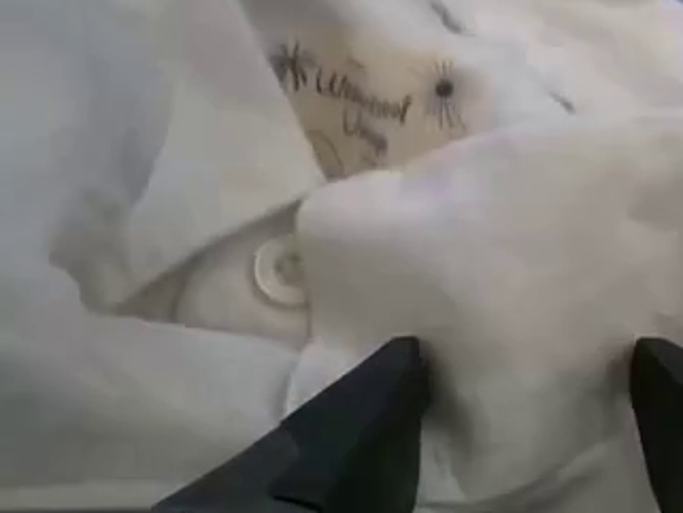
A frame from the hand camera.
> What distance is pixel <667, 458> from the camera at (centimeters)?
around 9 centimeters
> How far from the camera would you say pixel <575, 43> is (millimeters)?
around 137 millimeters
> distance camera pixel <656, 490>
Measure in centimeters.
around 9 centimeters
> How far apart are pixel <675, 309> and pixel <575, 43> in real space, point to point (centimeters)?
around 6 centimeters
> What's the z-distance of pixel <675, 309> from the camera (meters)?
around 0.11 meters
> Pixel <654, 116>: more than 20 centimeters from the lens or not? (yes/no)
no
